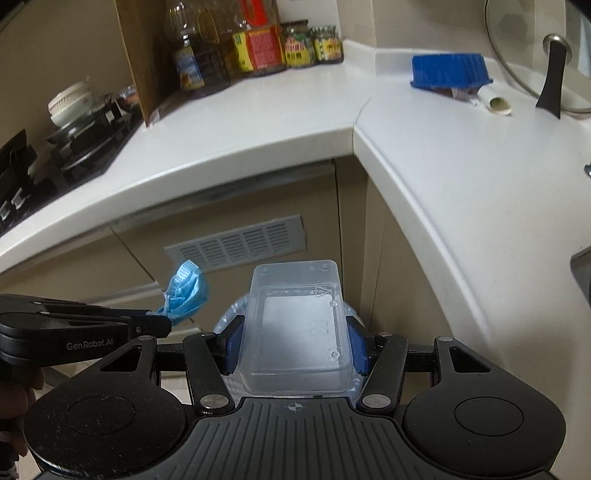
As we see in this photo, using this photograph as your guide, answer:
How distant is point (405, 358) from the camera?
3.02 inches

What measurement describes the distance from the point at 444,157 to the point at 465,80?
20.8 cm

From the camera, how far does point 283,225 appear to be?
42.4cm

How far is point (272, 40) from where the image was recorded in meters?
0.476

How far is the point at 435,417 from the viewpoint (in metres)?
0.048

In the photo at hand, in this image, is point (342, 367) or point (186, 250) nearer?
point (342, 367)

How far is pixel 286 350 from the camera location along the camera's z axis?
121 millimetres

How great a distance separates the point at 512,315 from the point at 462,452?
0.443ft

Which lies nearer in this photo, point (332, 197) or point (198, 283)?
point (198, 283)

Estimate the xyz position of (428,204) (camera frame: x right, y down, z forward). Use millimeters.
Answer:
(105, -39, 195)

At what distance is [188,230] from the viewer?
40.2cm

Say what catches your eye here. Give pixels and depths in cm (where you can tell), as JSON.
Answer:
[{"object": "white tube", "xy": [497, 102], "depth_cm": 29.1}, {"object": "clear plastic box", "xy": [296, 332]}, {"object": "gas hob", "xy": [74, 144], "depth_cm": 45.6}]

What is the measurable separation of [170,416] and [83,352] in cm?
10.4

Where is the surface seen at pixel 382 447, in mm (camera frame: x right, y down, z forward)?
(17, 37, 42)

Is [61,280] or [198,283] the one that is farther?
[61,280]

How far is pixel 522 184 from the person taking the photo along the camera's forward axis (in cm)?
19.5

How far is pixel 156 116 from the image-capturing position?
1.536ft

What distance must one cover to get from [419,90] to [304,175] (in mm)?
256
